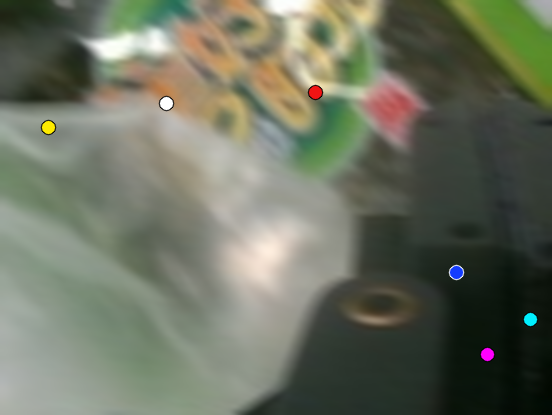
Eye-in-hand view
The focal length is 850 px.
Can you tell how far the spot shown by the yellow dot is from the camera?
14.7 centimetres
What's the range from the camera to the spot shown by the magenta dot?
7.6 centimetres
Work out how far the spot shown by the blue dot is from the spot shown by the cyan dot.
0.8 centimetres
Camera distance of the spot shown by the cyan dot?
7.5 centimetres
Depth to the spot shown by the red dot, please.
15.6 centimetres
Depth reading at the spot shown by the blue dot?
7.6 centimetres
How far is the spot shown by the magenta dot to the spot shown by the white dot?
8.8 centimetres
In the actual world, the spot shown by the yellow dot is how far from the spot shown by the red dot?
4.6 centimetres
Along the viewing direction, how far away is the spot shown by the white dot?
14.9 centimetres
